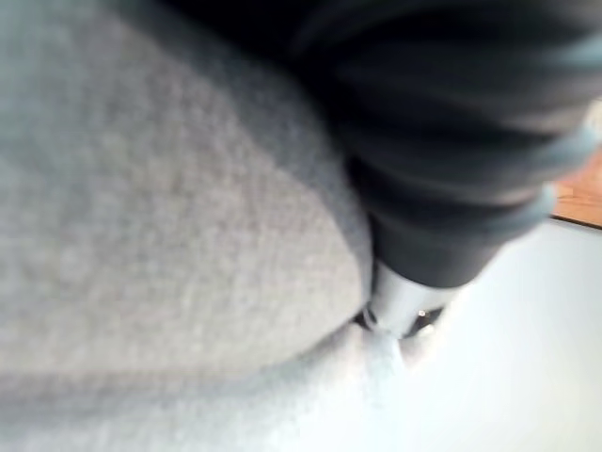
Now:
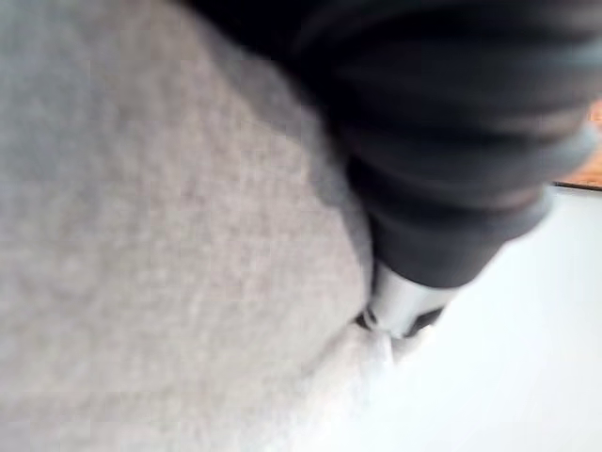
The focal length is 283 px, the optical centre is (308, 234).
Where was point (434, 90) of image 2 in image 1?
on the gripper
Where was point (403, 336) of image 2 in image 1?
on the gripper
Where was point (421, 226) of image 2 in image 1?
on the gripper
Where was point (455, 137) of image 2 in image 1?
on the gripper
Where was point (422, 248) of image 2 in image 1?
on the gripper
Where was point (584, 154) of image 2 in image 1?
on the gripper
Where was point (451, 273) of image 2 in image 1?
on the gripper
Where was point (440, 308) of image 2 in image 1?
on the gripper
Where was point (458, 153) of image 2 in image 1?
on the gripper
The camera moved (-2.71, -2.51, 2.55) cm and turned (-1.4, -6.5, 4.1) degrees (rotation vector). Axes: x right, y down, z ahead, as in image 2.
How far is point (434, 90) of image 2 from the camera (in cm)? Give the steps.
Match in image 1: it moves with the camera, so can't triangulate
Depth by eye ≈ 4.2 cm
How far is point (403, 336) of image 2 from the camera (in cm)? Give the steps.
Match in image 1: it moves with the camera, so can't triangulate
Depth by eye ≈ 9.9 cm
